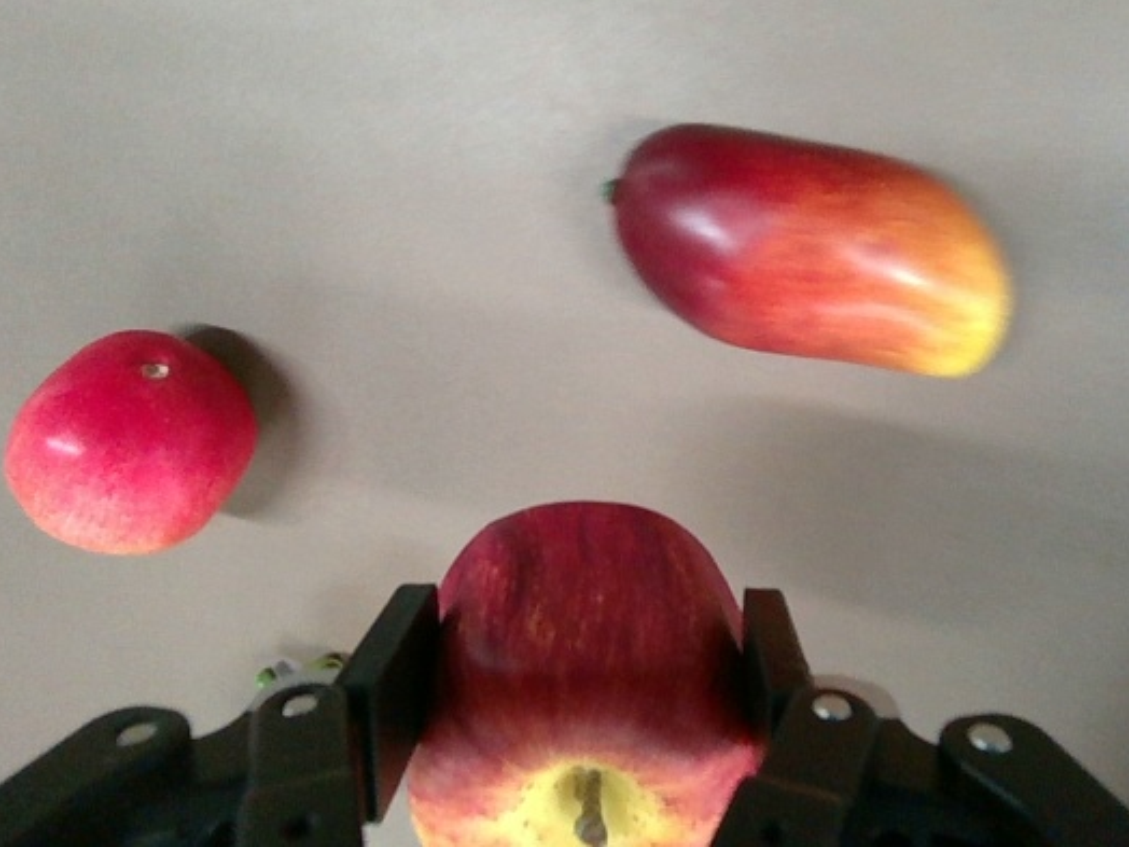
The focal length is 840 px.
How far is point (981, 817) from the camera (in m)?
0.099
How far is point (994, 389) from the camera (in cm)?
27.9
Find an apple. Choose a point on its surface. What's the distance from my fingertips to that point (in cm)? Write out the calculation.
Where the fingertips would meet: pixel (587, 654), depth ≈ 16.4 cm
Apple: pixel (580, 643), depth ≈ 13.6 cm
Forward = object depth - fingertip depth = 13.6 - 16.4 = -2.8 cm
Right of the fingertips ≈ 0.1 cm
Down from the fingertips ≈ -1.3 cm
Straight-line distance = √(forward² + right² + down²) = √((-2.8)² + 0.1² + (-1.3)²) = 3.1 cm
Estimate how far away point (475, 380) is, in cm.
31.1
